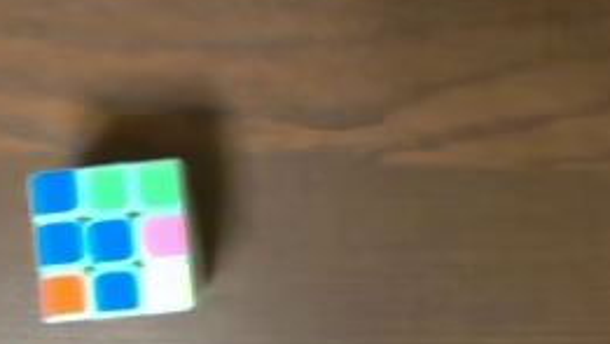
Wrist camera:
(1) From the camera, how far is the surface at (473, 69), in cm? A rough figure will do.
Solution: 34 centimeters
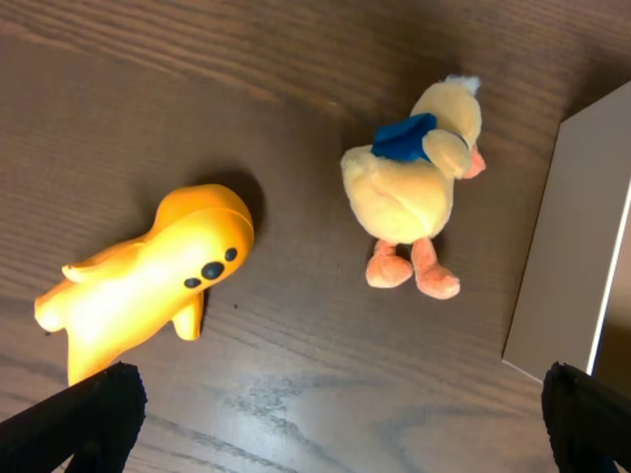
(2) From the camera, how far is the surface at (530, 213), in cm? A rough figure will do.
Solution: 31 centimeters
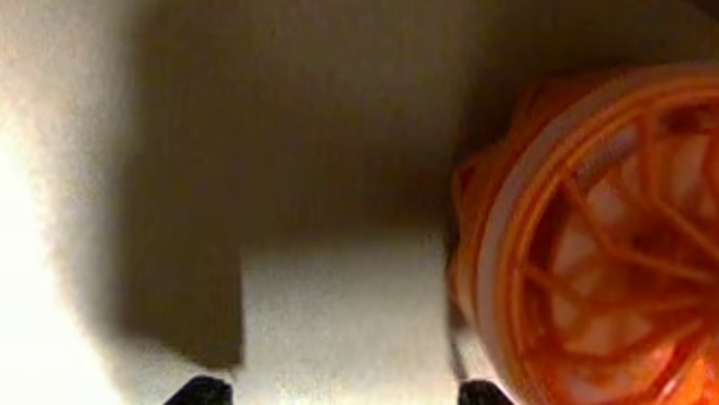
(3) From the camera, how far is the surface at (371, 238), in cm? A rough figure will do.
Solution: 10 centimeters
